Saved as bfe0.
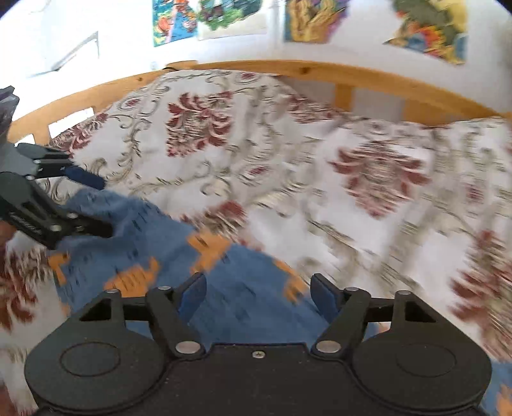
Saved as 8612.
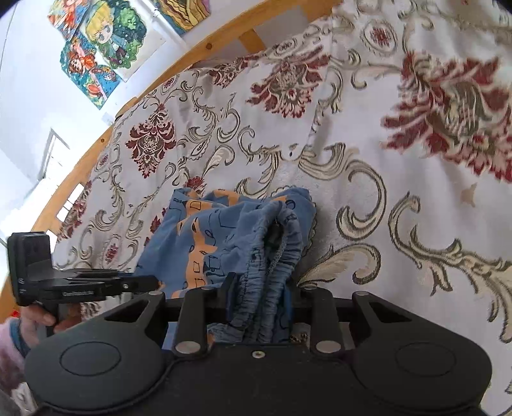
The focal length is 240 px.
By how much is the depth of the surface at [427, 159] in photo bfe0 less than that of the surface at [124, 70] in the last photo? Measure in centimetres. 33.8 centimeters
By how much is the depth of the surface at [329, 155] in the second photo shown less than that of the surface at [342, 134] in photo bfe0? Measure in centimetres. 19.2 centimeters
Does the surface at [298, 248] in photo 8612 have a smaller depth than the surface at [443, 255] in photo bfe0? yes
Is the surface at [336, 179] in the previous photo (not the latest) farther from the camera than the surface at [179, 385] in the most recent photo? yes
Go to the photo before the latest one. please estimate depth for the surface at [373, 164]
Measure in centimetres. 34.6 centimeters
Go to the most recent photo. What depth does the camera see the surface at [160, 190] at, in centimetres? 44.1 centimeters
